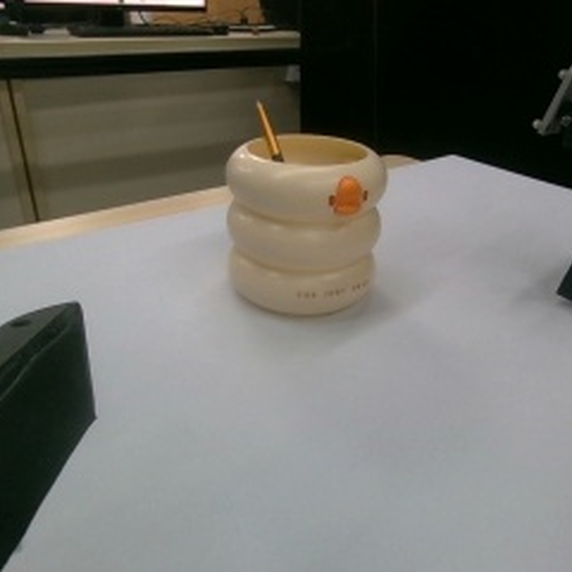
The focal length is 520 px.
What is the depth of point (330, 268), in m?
0.32
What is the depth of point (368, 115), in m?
1.56
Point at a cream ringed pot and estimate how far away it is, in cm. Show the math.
Location: (306, 225)
Edge pixels: (227, 224), (380, 224)
Apparent size = 380 − 227 = 153 px
Actual size ≈ 9.7 cm
Distance = focal length × actual size ÷ apparent size = 520 × 9.7 ÷ 153 = 33.0 cm
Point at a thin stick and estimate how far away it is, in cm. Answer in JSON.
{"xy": [268, 129], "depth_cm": 34.8}
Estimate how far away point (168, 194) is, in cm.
174.2
